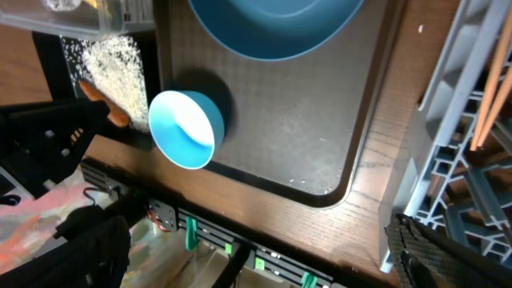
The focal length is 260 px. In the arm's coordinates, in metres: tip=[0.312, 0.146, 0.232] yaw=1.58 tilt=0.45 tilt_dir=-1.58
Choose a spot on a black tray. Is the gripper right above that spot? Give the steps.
Black tray: at (296, 103)
Going straight down, the gripper lands at: (347, 95)
Offset right in the image ≈ -0.060 m
Offset up in the image ≈ -0.017 m
Image right, in the arm's axes = (cos(yaw), sin(yaw)) = (cos(1.58), sin(1.58)) = (-0.009, 1.000)
Image up, in the arm's axes = (-sin(yaw), cos(yaw)) = (-1.000, -0.009)
Move = offset right × image right + offset up × image up = -0.060 × (-0.009, 1.000) + (-0.017) × (-1.000, -0.009) = (0.018, -0.060) m
Target = tip + move = (0.312, 0.146) + (0.018, -0.060) = (0.330, 0.086) m
Length of the move = √(0.018² + (-0.060)²) = 0.063 m
Lined up (within 0.02 m)? 0.063 ≥ 0.02, so no
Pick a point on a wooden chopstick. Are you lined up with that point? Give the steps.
Wooden chopstick: at (497, 65)
Going straight down, the gripper lands at: (347, 95)
Offset right in the image ≈ 0.114 m
Offset up in the image ≈ 0.042 m
Image right, in the arm's axes = (cos(yaw), sin(yaw)) = (cos(1.58), sin(1.58)) = (-0.009, 1.000)
Image up, in the arm's axes = (-sin(yaw), cos(yaw)) = (-1.000, -0.009)
Move = offset right × image right + offset up × image up = 0.114 × (-0.009, 1.000) + 0.042 × (-1.000, -0.009) = (-0.043, 0.114) m
Target = tip + move = (0.312, 0.146) + (-0.043, 0.114) = (0.269, 0.260) m
Length of the move = √((-0.043)² + 0.114²) = 0.122 m
Lined up (within 0.02 m)? 0.122 ≥ 0.02, so no
